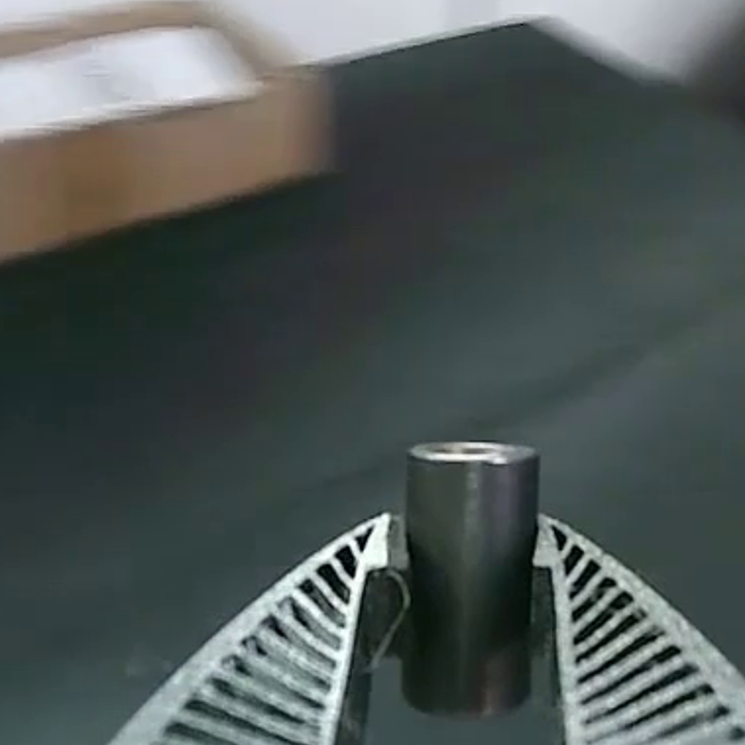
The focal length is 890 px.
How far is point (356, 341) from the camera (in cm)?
35.1
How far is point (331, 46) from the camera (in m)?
0.515
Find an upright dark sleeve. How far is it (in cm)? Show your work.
Pixel: (472, 608)
Edge pixels: (409, 575), (530, 581)
Size in the image = √((530 − 409)² + (581 − 575)²) = 121 px
True size ≈ 1.7 cm
Distance = focal length × true size ÷ size in the image = 890 × 1.7 ÷ 121 = 12.5 cm
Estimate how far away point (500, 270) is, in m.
0.387
